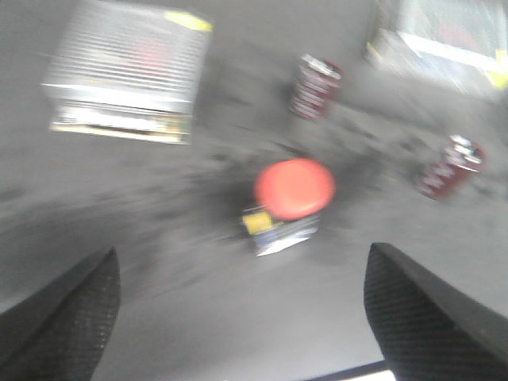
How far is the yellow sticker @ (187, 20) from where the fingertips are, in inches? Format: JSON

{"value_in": 11.6}

